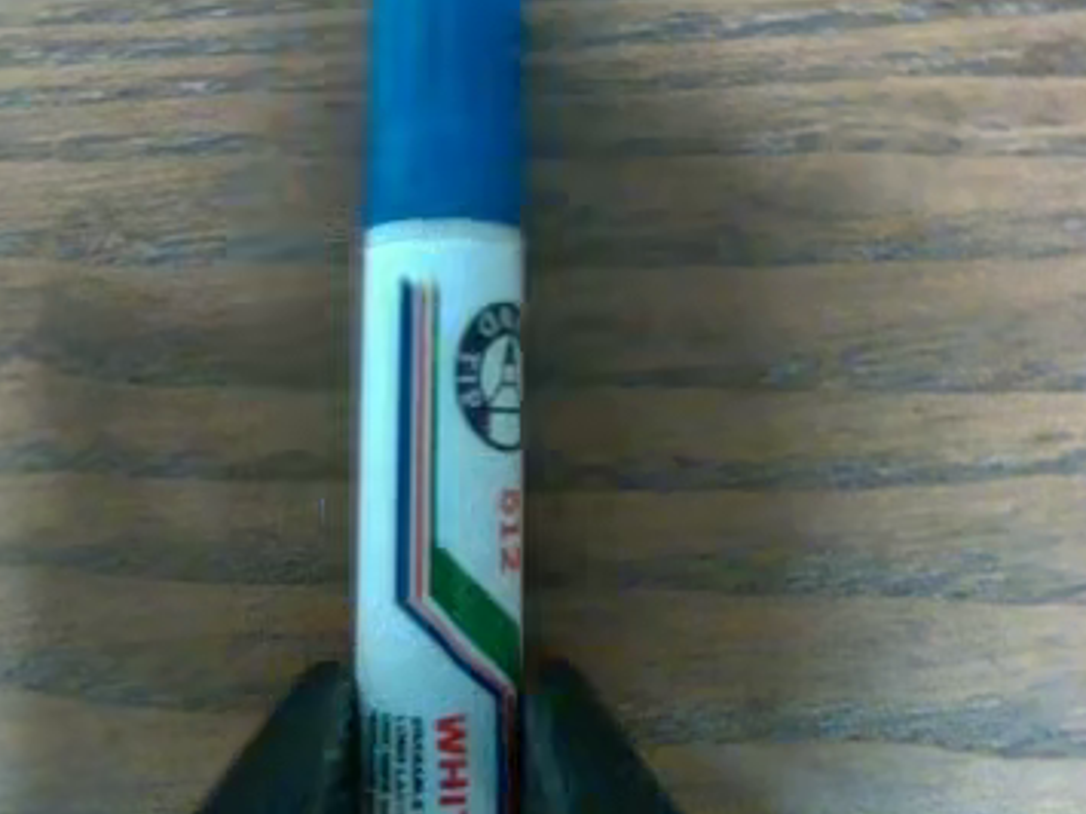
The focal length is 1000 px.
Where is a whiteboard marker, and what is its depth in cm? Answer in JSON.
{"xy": [438, 521], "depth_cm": 8.4}
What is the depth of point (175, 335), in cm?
10.3
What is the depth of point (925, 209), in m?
0.100
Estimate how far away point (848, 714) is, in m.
0.097
